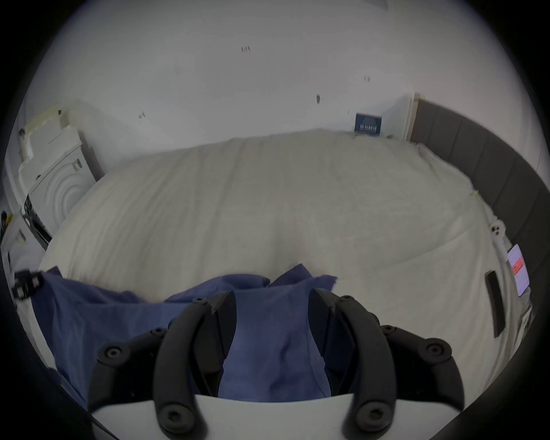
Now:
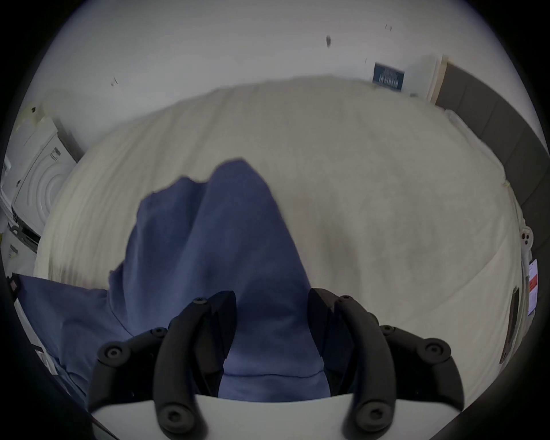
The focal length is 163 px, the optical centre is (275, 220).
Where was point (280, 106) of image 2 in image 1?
[279, 160]
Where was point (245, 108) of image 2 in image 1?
[256, 159]
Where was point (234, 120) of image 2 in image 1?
[250, 168]
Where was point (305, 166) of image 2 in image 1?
[293, 198]
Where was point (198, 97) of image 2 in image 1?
[218, 144]
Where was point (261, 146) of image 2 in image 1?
[268, 186]
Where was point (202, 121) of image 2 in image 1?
[226, 165]
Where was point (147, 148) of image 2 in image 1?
[185, 179]
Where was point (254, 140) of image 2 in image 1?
[264, 183]
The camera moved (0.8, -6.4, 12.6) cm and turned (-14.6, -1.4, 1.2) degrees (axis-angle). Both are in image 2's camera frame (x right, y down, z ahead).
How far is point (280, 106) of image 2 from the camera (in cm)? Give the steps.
Match in image 1: (279, 160)
Lens distortion: too large to triangulate
Depth by eye ~ 24.0 cm
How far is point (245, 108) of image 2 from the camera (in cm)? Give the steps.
Match in image 1: (256, 159)
Lens distortion: too large to triangulate
Depth by eye ~ 25.2 cm
